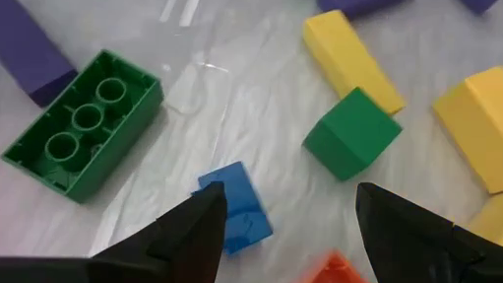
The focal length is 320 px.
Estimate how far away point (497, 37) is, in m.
0.228
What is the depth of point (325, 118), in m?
0.148
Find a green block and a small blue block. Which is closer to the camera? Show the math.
Green block: pixel (353, 132), depth ~ 14.7 cm
Small blue block: pixel (237, 204), depth ~ 12.4 cm
Comparison: 12.4 < 14.7
Closer: small blue block
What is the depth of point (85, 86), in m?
0.146
